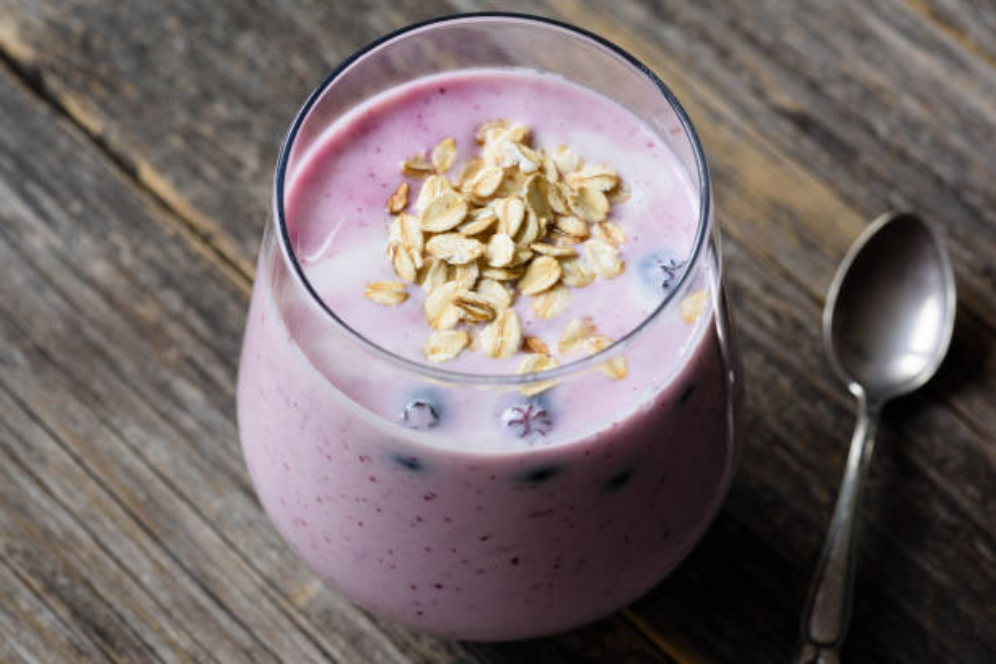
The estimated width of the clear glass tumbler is 9 cm.
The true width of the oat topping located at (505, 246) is 4 cm.
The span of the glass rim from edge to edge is 7 cm.
